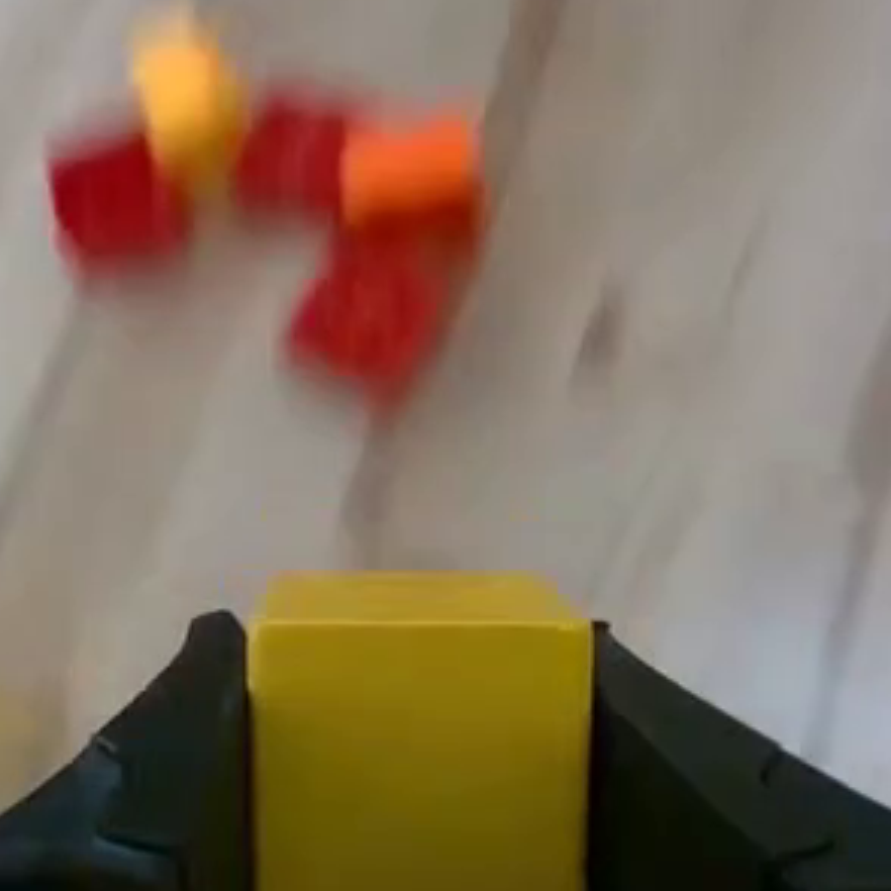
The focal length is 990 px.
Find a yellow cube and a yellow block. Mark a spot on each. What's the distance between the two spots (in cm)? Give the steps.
Yellow cube: at (189, 95), depth ≈ 25.2 cm
Yellow block: at (419, 671), depth ≈ 8.4 cm
Gap across the image ≈ 12.5 cm
Depth gap = 25.2 − 8.4 = 16.8 cm
Distance = √(gap across the image² + depth gap²) = √(12.5² + 16.8²) = 20.9 cm
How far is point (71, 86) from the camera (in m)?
0.302
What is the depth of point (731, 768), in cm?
7.1
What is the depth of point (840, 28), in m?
0.250
